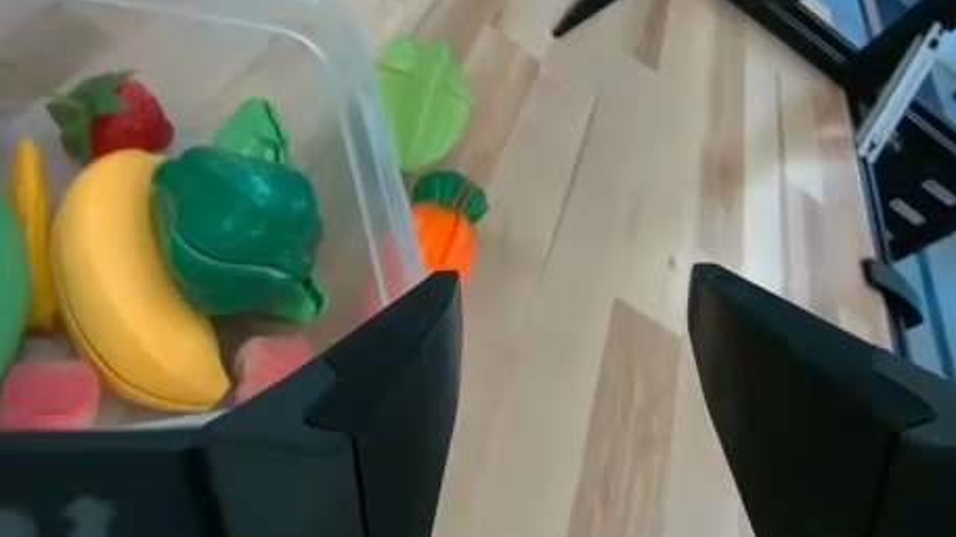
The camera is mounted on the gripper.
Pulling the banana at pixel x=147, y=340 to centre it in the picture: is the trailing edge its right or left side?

left

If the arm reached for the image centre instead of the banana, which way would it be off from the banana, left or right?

right

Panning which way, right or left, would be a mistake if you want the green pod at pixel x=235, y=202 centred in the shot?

right

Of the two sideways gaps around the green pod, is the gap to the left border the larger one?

no

